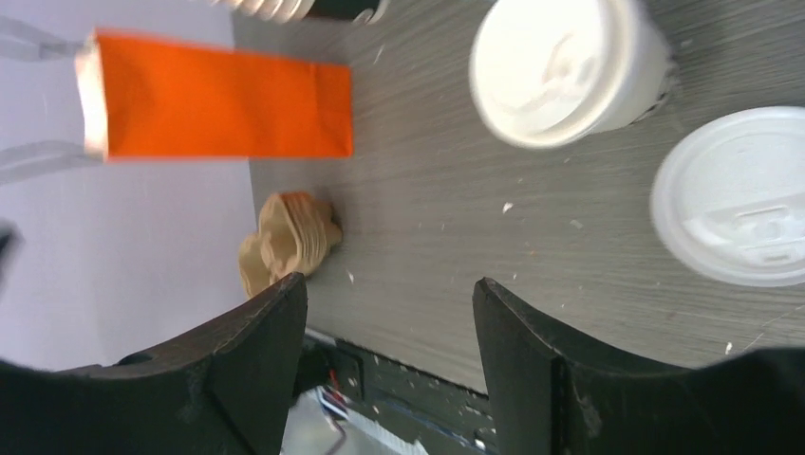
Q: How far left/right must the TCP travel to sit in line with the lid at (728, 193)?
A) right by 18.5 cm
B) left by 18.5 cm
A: A
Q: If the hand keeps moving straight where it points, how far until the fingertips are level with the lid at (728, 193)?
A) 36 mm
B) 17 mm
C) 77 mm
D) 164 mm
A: C
